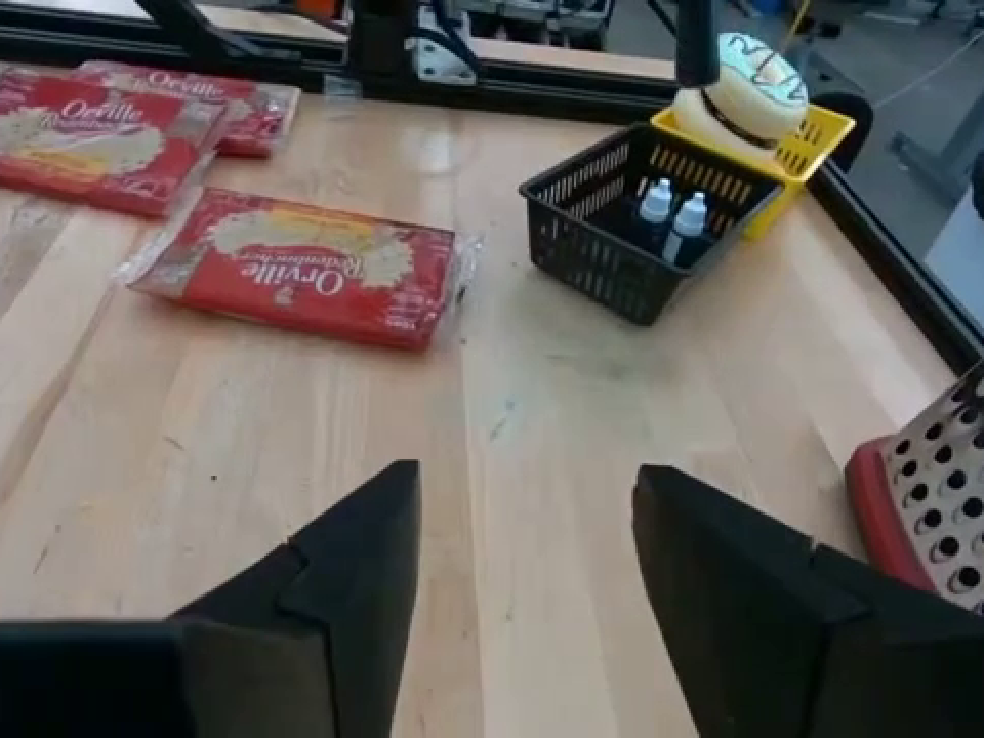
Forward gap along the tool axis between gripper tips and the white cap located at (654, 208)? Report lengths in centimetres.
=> 33.4
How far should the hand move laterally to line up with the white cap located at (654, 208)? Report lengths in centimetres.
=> right 11.2
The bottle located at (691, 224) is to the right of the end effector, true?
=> yes
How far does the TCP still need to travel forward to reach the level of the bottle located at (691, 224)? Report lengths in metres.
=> 0.325
